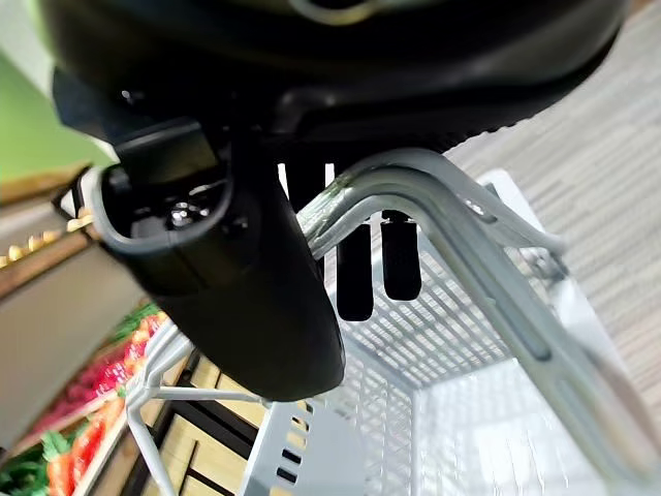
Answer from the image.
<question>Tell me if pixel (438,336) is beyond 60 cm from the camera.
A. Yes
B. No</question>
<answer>B</answer>
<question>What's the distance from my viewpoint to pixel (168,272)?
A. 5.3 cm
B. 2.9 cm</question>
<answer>A</answer>
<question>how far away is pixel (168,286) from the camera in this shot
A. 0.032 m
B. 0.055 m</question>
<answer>B</answer>
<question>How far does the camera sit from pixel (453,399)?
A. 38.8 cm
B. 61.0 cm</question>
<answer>A</answer>
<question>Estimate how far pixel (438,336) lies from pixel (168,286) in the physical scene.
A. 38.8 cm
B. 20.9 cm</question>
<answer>A</answer>
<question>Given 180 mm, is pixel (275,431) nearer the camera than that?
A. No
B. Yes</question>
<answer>A</answer>
